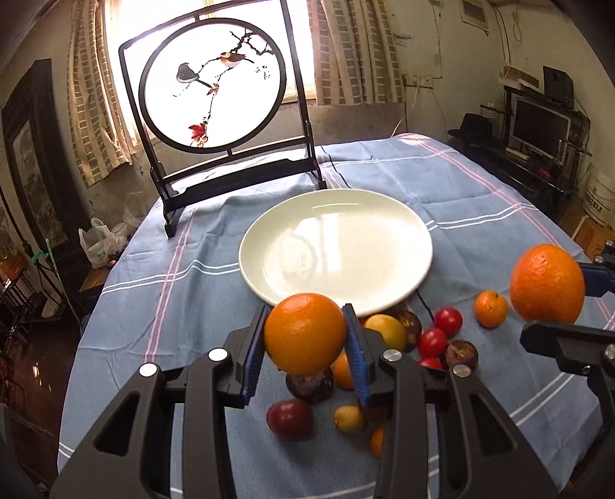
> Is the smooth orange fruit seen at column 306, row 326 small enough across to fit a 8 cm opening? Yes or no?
yes
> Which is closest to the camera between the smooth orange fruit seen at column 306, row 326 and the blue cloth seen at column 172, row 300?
the smooth orange fruit
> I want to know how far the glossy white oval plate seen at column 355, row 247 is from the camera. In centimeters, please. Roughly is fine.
32 cm
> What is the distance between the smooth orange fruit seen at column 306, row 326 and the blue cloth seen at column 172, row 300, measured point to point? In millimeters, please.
289 mm
